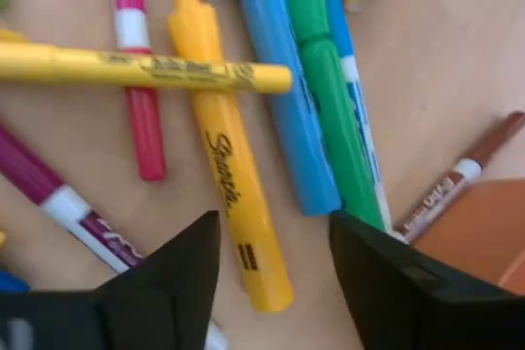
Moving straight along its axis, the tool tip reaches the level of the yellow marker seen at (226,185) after 1.5 cm.
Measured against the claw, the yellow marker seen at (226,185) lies left.
